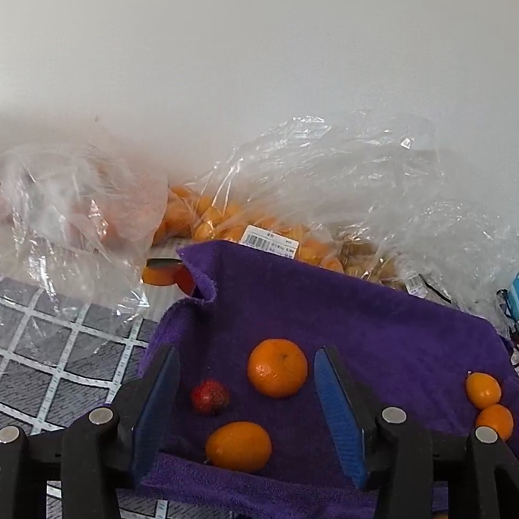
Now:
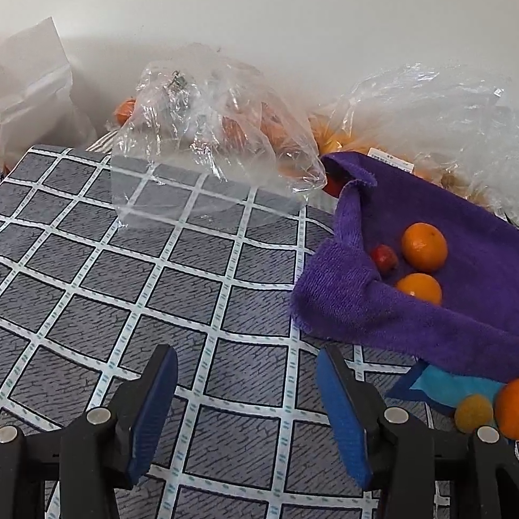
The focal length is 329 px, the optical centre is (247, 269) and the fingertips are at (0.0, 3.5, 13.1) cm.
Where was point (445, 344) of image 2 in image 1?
[267, 507]
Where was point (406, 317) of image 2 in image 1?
[205, 489]
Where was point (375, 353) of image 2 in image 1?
[182, 509]
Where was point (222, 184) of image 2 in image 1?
[52, 303]
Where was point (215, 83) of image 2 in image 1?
[63, 176]
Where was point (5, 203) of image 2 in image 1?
out of view
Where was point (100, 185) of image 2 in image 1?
out of view
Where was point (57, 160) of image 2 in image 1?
out of view
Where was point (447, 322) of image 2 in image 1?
[264, 491]
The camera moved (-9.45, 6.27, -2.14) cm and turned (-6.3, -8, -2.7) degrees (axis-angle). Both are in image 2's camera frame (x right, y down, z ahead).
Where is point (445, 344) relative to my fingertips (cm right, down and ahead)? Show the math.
Match in image 1: (267, 507)
Lens distortion: too large to triangulate
Depth ≈ 16.7 cm
Right of the camera ≈ 11.9 cm
Down from the camera ≈ 4.5 cm
Offset = (right, down, depth) − fingertips = (11.9, 4.5, 16.7) − (0.0, 3.5, 13.1) = (11.9, 1.0, 3.6) cm
Would closing now pinch that exact spot? no
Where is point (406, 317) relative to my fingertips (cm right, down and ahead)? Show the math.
Match in image 1: (205, 489)
Lens distortion: too large to triangulate
Depth ≈ 16.4 cm
Right of the camera ≈ 8.7 cm
Down from the camera ≈ 2.6 cm
Offset = (right, down, depth) − fingertips = (8.7, 2.6, 16.4) − (0.0, 3.5, 13.1) = (8.7, -0.9, 3.3) cm
Would closing now pinch that exact spot? no
